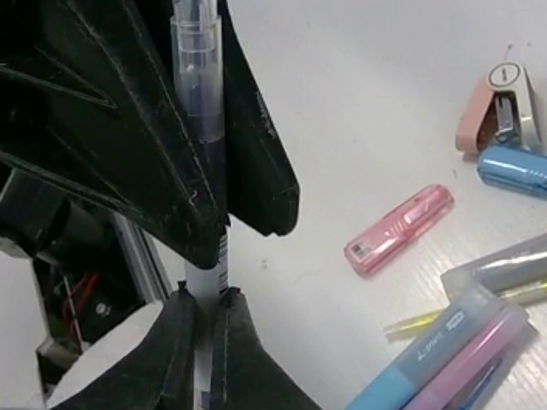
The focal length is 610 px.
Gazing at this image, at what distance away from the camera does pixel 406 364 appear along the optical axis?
37.0cm

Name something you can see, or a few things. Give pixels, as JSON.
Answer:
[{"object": "clear-capped pen", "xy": [196, 31]}]

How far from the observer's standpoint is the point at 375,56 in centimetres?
54.7

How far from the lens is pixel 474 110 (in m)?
0.437

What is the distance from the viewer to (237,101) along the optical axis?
0.124m

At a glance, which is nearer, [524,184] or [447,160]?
[524,184]

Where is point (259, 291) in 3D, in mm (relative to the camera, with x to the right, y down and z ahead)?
(-12, 69, 479)

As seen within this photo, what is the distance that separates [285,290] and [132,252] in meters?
0.171

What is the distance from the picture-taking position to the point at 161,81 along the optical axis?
0.117m

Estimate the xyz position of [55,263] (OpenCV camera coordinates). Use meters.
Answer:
(-0.207, 0.056, 0.562)

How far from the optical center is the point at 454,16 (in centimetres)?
52.5

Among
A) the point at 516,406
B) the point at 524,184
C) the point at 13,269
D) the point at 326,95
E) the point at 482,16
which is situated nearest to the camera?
the point at 516,406

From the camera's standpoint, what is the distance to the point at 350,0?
0.604 m

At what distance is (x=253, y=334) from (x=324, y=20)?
54.1cm

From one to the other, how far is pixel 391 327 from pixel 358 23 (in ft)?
1.001

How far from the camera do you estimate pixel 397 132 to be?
1.610 feet

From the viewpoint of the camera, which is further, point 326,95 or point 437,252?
point 326,95

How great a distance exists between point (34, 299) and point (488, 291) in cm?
45.2
